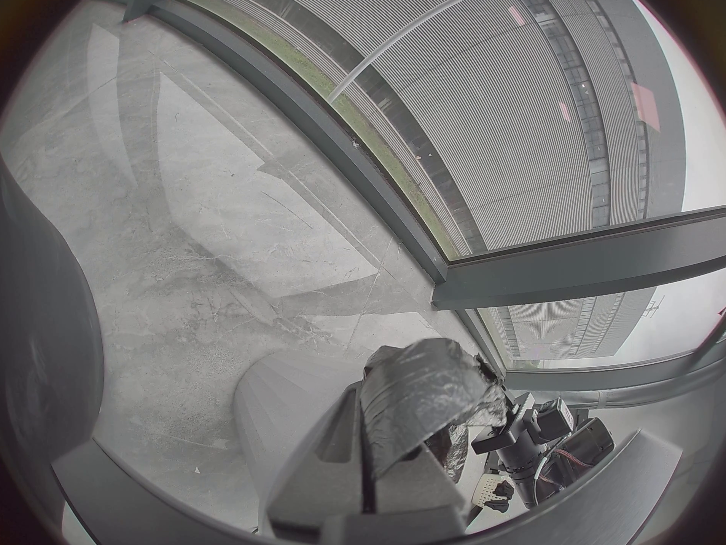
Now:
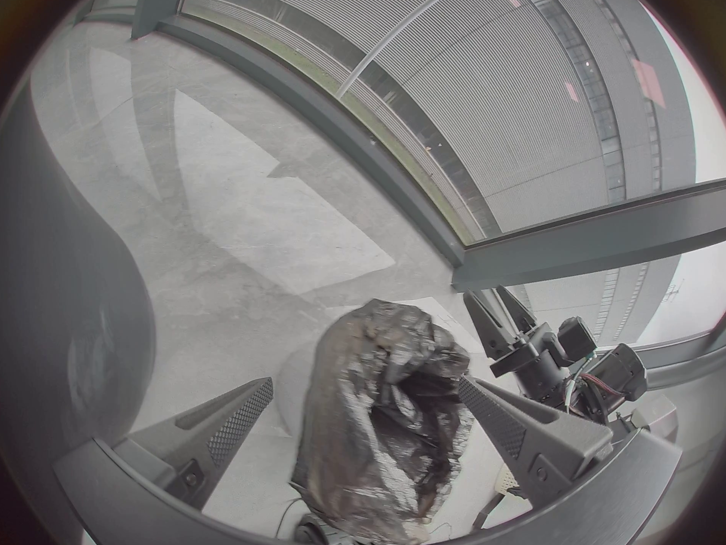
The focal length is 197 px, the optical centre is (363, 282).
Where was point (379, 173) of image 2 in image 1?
[360, 178]
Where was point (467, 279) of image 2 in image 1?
[449, 297]
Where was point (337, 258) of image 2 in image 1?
[304, 274]
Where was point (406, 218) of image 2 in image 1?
[387, 230]
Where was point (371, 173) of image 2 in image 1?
[352, 178]
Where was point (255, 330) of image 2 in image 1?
[206, 354]
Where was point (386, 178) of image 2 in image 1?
[367, 185]
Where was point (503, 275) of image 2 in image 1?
[487, 296]
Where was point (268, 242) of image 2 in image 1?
[222, 253]
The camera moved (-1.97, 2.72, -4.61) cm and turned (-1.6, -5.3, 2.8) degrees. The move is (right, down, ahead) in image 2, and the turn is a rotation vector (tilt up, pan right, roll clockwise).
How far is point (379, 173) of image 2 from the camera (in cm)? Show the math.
Same point in image 1: (360, 178)
Lens distortion: too large to triangulate
Depth ≈ 44.5 cm
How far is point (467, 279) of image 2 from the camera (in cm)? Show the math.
Same point in image 1: (449, 297)
Lens distortion: too large to triangulate
Depth ≈ 59.0 cm
